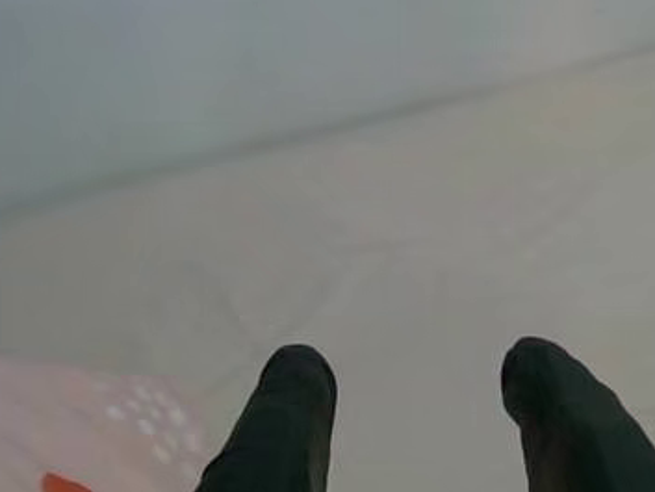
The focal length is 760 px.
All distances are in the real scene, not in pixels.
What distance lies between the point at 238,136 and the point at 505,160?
0.323m

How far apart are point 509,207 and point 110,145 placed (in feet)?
1.481

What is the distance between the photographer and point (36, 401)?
17.08 inches

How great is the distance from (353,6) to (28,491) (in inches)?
26.95

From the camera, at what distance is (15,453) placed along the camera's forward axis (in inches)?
15.12

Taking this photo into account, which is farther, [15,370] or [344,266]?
[344,266]

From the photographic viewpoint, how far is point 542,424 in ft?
0.283

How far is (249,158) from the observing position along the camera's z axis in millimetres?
916

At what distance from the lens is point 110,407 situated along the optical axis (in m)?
0.478

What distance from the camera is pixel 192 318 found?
712 mm

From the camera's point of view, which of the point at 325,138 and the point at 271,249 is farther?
the point at 325,138

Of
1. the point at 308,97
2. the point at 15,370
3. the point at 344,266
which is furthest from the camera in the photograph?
the point at 308,97

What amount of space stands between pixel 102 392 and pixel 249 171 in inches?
17.62

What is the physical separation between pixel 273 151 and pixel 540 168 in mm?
322

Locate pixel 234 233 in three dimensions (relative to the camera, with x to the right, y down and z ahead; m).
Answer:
(-0.098, -0.014, 0.811)

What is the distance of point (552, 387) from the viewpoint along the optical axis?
9.0cm

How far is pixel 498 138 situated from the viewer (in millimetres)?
942

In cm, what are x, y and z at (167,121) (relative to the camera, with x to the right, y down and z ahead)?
(-18.1, -14.2, 87.3)

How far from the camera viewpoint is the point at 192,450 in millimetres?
532

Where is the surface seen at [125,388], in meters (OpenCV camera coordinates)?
(-0.135, 0.096, 0.514)

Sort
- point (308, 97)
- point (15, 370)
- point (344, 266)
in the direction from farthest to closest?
point (308, 97), point (344, 266), point (15, 370)

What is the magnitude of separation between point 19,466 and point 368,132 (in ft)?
2.187

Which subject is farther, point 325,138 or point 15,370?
point 325,138
